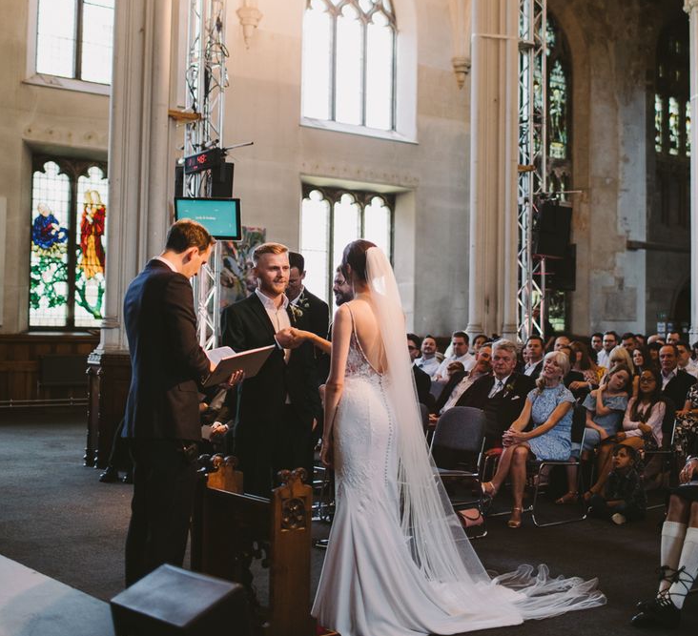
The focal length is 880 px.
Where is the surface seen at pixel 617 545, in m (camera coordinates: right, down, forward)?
(1.77, 1.51, 5.83)

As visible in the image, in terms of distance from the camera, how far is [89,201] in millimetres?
15110

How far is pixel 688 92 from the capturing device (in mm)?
21926

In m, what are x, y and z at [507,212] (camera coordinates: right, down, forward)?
(2.13, -1.42, 11.82)

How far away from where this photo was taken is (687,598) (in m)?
4.68

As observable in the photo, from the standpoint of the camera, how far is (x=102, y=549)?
5401 millimetres

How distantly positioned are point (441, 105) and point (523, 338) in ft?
21.6

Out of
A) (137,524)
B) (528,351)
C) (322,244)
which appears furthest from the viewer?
(322,244)

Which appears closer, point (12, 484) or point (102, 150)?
point (12, 484)

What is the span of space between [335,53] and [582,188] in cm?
659

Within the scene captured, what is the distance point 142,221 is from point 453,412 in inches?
160

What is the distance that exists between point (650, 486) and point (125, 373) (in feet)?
16.2

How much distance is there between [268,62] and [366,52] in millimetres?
2638

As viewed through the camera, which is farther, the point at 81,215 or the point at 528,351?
the point at 81,215

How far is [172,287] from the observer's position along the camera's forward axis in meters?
3.60

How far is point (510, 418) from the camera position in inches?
286

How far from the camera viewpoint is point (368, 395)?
13.6ft

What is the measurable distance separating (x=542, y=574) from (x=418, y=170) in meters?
13.3

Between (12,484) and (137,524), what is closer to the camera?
(137,524)

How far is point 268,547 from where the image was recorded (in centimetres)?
349

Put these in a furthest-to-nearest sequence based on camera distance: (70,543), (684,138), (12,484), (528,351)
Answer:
(684,138)
(528,351)
(12,484)
(70,543)

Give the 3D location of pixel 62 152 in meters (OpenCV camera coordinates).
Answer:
(-4.77, -2.76, 14.68)

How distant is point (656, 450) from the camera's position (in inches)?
282
